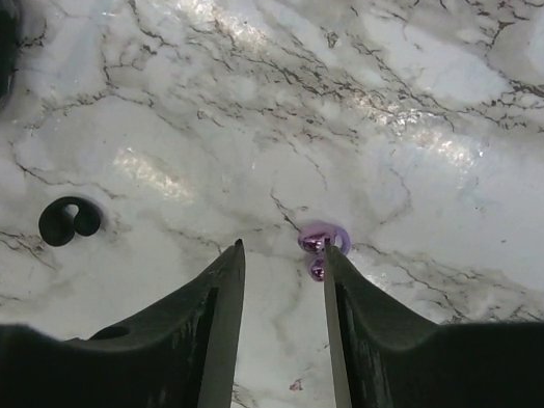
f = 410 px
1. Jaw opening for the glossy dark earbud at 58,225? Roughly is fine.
2 cm
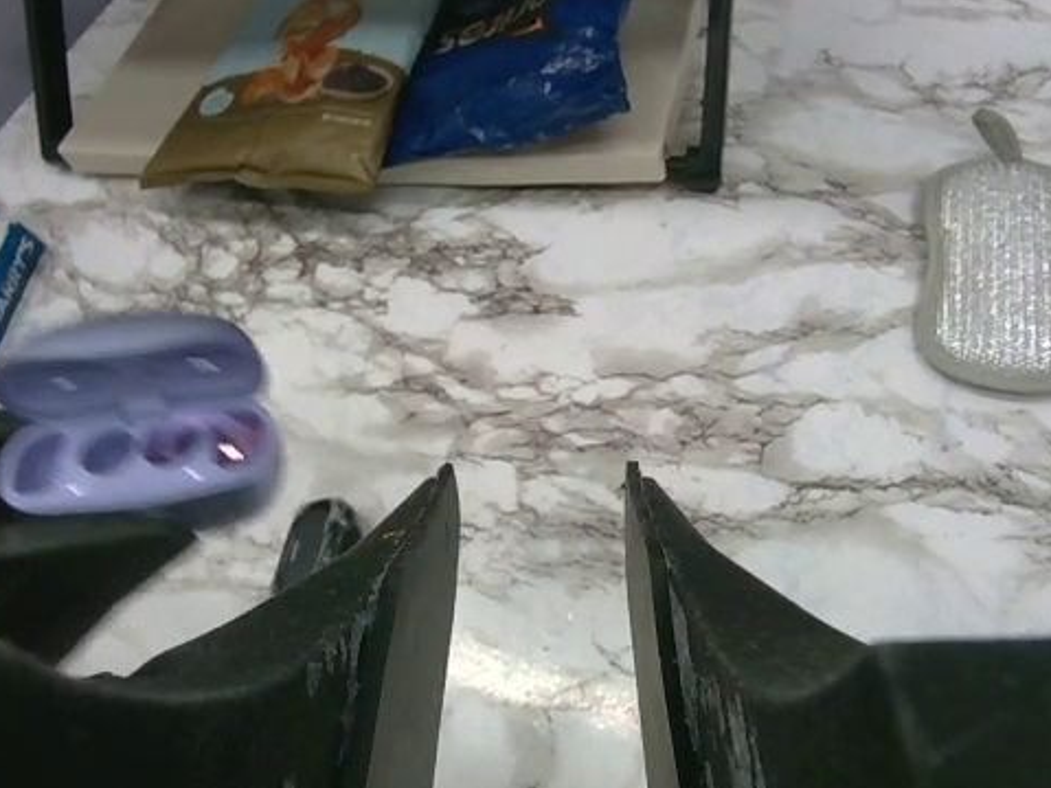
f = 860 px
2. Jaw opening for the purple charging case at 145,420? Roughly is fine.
6 cm
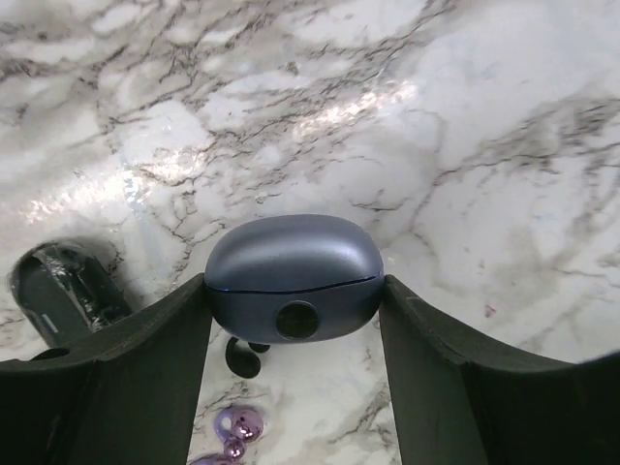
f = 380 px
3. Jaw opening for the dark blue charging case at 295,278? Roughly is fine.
6 cm
